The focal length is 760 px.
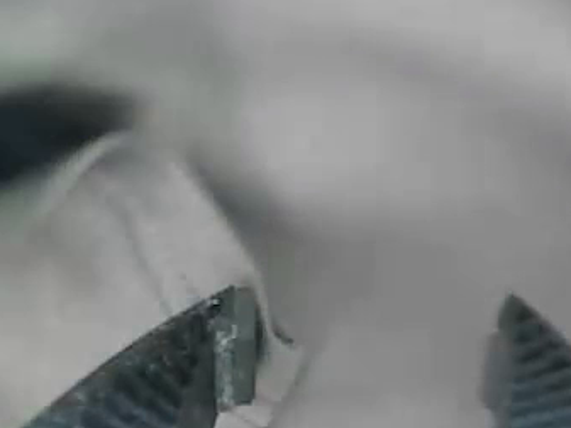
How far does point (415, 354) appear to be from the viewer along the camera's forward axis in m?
0.161

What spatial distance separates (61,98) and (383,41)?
0.061 metres

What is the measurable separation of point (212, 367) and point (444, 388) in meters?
0.058

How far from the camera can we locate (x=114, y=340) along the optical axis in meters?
0.163

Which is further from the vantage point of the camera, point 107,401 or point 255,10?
point 255,10

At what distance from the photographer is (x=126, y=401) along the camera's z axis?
0.374ft

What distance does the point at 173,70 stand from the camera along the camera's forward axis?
0.470ft

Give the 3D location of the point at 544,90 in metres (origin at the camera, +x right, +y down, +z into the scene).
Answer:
(0.048, -0.023, 0.139)

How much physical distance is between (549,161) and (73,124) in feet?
0.300

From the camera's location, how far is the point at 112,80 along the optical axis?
0.144 meters

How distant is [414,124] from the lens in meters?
0.143

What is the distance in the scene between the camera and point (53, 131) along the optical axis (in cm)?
14.8

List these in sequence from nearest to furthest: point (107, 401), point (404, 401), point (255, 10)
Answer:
point (107, 401)
point (255, 10)
point (404, 401)

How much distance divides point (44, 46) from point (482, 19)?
80 mm

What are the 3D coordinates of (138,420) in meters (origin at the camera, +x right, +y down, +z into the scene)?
(-0.021, 0.029, 0.110)

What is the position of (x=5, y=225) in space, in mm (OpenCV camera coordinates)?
(-56, 2, 156)

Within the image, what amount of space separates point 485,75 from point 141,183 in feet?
0.226

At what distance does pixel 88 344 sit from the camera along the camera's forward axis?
164 millimetres

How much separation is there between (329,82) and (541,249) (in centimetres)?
5.4

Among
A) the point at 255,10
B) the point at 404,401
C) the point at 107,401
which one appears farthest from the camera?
the point at 404,401

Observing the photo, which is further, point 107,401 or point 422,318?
point 422,318

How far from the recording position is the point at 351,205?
5.85 inches

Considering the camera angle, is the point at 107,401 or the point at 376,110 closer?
the point at 107,401
